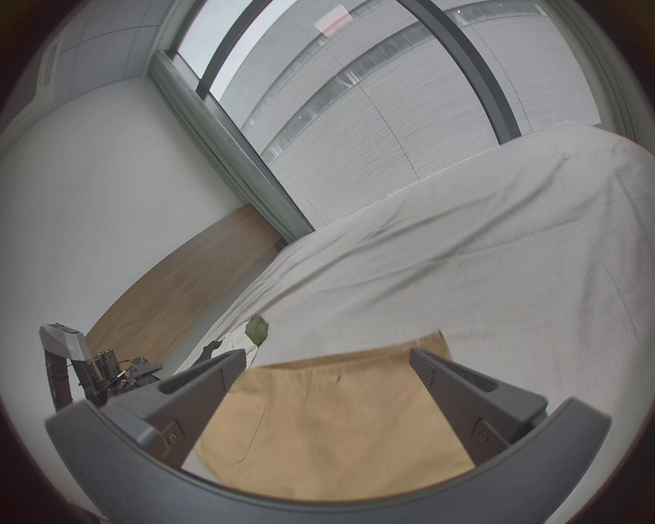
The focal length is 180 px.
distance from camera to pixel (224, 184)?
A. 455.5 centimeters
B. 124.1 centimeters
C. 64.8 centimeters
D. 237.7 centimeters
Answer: B.
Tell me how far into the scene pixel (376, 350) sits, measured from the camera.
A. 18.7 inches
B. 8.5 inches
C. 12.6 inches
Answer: B.
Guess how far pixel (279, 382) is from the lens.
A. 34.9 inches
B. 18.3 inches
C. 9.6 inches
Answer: C.
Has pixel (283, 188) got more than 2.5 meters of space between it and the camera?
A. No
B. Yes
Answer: A.
